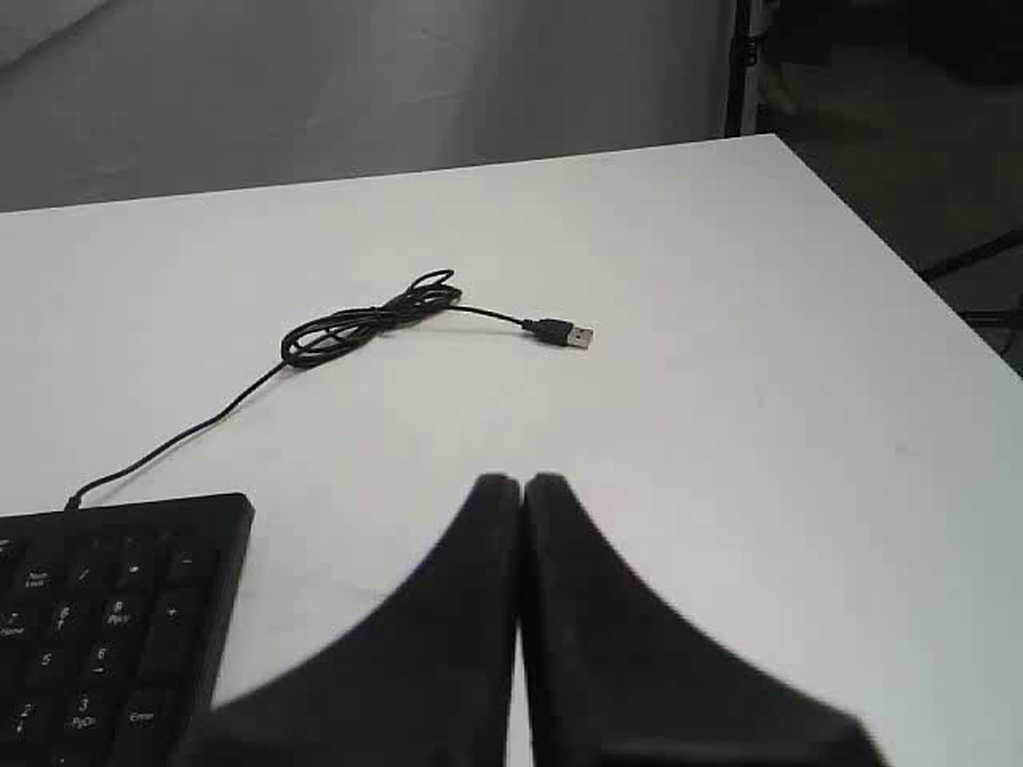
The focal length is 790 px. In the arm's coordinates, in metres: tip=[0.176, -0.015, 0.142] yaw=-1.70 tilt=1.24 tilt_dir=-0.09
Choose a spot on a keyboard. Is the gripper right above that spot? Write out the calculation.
Keyboard: pixel (115, 592)
Where the gripper would land: below the image
Gap right in the image: about -0.163 m
Gap up in the image: about 0.105 m
Image right, in the arm's axes = (cos(yaw), sin(yaw)) = (cos(-1.70), sin(-1.70)) = (-0.129, -0.992)
Image up, in the arm's axes = (-sin(yaw), cos(yaw)) = (0.992, -0.129)
Move = gap right * image right + gap up * image up = -0.163 * (-0.129, -0.992) + 0.105 * (0.992, -0.129) = (0.125, 0.148) m
Target = tip + move = (0.176, -0.015) + (0.125, 0.148) = (0.301, 0.133) m
Distance to move = sqrt(0.125^2 + 0.148^2) = 0.194 m
Lined up (within 0.02 m)? 0.194 >= 0.02, so no
